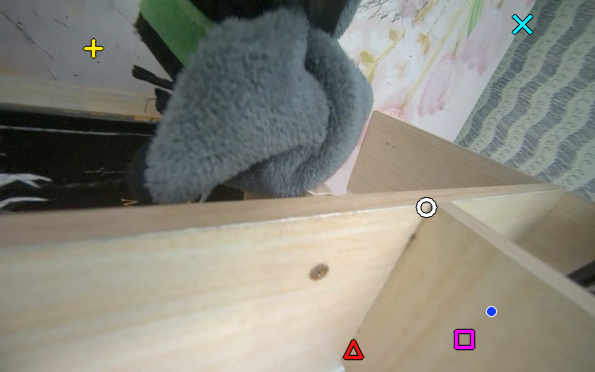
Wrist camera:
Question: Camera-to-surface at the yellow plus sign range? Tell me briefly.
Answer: Maybe 20.1 cm.

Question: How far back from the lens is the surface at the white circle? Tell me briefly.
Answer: About 9.7 cm.

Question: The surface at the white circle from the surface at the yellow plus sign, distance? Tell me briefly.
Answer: approx 31.0 cm

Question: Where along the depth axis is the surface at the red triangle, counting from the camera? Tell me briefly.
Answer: 15.2 cm.

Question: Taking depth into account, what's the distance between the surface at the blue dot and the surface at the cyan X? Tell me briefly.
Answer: About 66.8 cm.

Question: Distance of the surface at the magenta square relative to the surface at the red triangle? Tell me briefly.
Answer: 8.4 cm or so.

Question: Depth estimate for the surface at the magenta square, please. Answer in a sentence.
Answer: That's 9.2 cm.

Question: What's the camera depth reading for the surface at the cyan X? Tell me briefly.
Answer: 45.3 cm from the camera.

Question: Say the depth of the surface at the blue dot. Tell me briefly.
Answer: Close to 8.3 cm.

